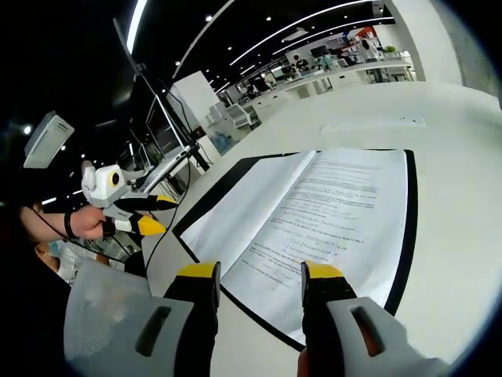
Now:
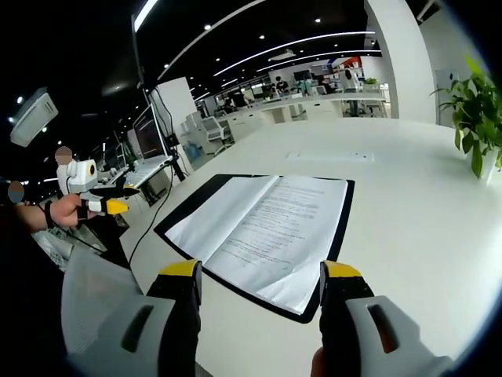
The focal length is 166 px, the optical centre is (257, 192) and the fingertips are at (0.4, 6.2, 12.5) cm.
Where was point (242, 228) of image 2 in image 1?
[272, 227]
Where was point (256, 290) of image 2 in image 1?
[292, 330]
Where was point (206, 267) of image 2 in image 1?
[224, 285]
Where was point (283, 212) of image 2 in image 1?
[328, 201]
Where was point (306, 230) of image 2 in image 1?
[365, 227]
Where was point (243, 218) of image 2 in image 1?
[273, 213]
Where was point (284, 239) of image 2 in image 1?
[333, 244]
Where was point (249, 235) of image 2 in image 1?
[280, 238]
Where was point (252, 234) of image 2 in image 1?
[285, 237]
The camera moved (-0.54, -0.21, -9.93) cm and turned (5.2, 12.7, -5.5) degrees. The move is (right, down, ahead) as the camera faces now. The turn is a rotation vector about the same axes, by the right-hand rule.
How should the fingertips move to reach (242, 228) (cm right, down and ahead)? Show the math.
In image 1: (272, 227)
Lens distortion: small
Without the rotation = (272, 227) rotated by (-5.2, -12.7, 5.5) degrees = (231, 243)
Disparity in y = 243 - 228 = 15 px
Pixels from centre = 243 - 192 = 51 px
Depth = (focal length * move down - pixels from centre * move ahead) / disparity = (166 * (-0.21) - 51 * (-9.93)) / 15 = (-34.86 - (-506.43)) / 15 = 471.57 / 15 = 31.4 cm
Right of the camera = (x - centre x) * depth / focal length = (242 - 257) * 31.4 / 166 = -2.8 cm
Down from the camera = (y - centre y) * depth / focal length = (228 - 192) * 31.4 / 166 = 6.8 cm
From the fingertips = (right, down, depth) - fingertips = (-2.8, 6.8, 31.4) - (0.4, 6.2, 12.5) = (-3.2, 0.6, 18.9) cm
Between the fingers? no
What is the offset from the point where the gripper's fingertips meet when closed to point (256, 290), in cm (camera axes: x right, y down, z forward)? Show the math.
In image 1: (292, 330)
Lens distortion: too large to triangulate
Depth: about 19.7 cm
Right of the camera: about -0.1 cm
Down from the camera: about 13.4 cm
From the fingertips = (right, down, depth) - fingertips = (-0.1, 13.4, 19.7) - (0.4, 6.2, 12.5) = (-0.5, 7.2, 7.2) cm
Between the fingers? no
